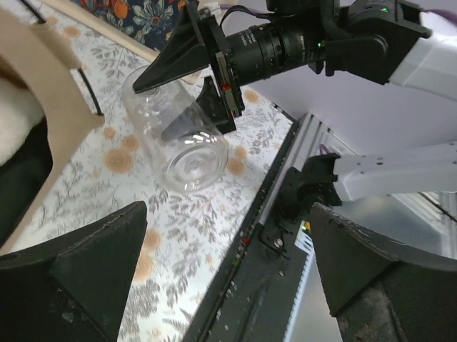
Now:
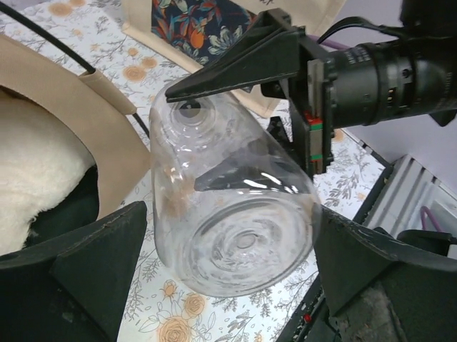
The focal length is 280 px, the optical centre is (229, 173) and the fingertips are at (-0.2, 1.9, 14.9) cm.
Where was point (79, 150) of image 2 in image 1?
[22, 108]
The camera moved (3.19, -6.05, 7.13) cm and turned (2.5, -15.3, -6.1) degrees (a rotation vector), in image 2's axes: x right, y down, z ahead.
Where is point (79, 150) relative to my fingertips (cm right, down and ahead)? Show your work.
Same point in image 1: (22, 108)
Lens distortion: small
Without the rotation = (22, 108) rotated by (-2.5, 15.3, 6.1) degrees = (128, 114)
Parallax in x = 128 - 79 = 49 px
Pixels from centre = 128 - 229 = -101 px
Depth = (focal length × move right - pixels from centre × move ahead) / parallax = (280 × 3.19 - (-101) × 7.13) / 49 = (893.2 - (-720.13)) / 49 = 1613.33 / 49 = 32.9 cm
Right of the camera ≈ -17.8 cm
Down from the camera ≈ -2.7 cm
From the fingertips = (right, down, depth) - fingertips = (-17.8, -2.7, 32.9) - (-0.2, 1.9, 14.9) = (-17.6, -4.6, 18.0) cm
Between the fingers? no
